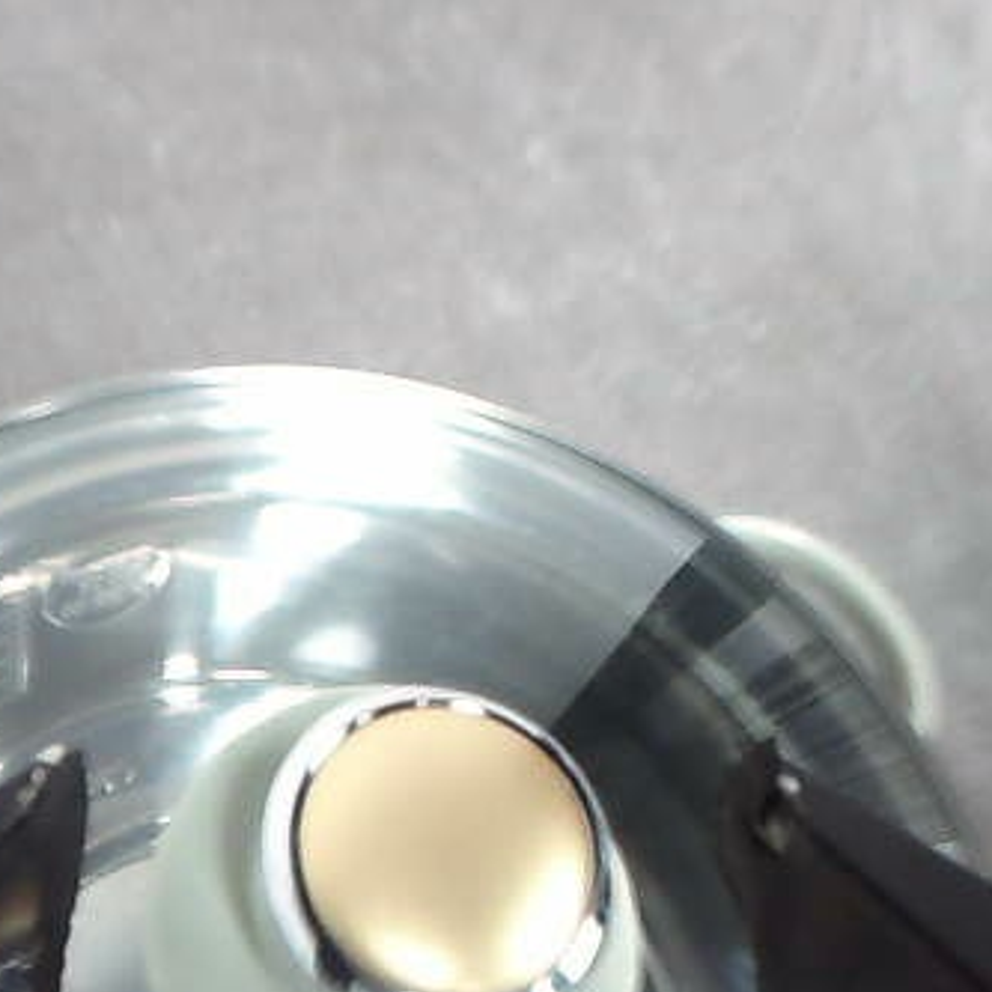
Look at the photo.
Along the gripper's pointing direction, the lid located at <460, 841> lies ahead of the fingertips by 3.0 centimeters.
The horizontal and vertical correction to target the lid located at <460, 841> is 0.7 centimeters right and 2.6 centimeters down.
